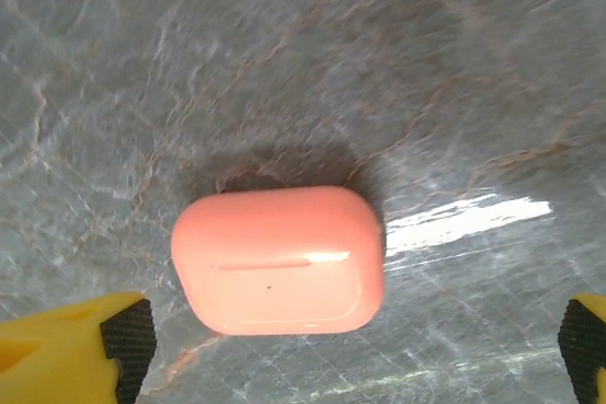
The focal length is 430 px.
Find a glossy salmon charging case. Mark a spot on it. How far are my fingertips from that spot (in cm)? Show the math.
Where the fingertips would meet: pixel (356, 312), depth ≈ 9.3 cm
Glossy salmon charging case: pixel (271, 262), depth ≈ 11.3 cm
Ahead = object depth - fingertip depth = 11.3 - 9.3 = 2.0 cm
Right of the fingertips ≈ -2.3 cm
Down from the fingertips ≈ -0.6 cm
Total distance = √(ahead² + right² + down²) = √(2.0² + (-2.3)² + (-0.6)²) = 3.1 cm
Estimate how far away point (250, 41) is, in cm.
11.4
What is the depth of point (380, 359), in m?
0.148
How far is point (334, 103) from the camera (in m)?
0.117
